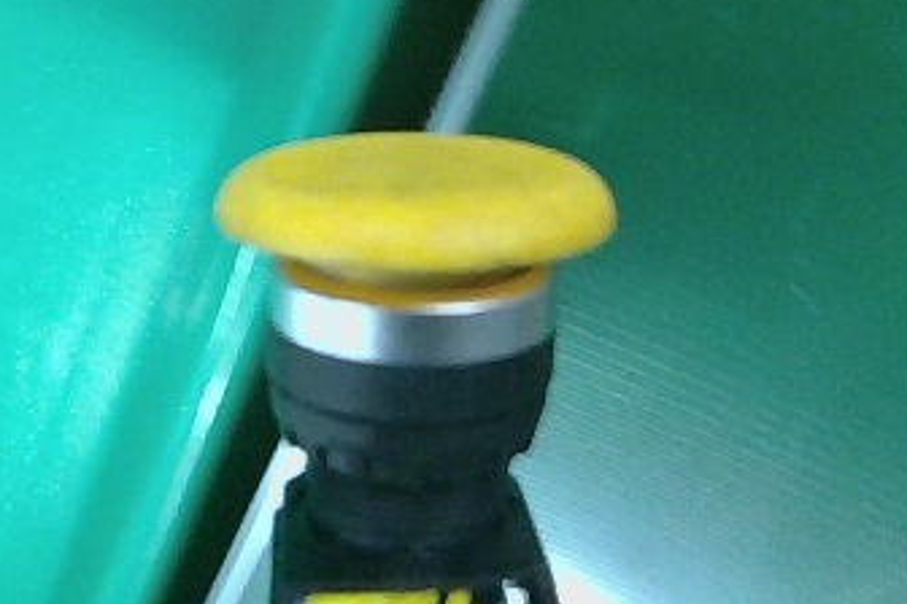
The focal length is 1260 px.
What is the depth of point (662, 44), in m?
0.173
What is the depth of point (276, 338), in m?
0.126
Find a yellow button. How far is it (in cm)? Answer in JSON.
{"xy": [395, 208], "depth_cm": 12.0}
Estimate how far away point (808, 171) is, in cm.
17.7
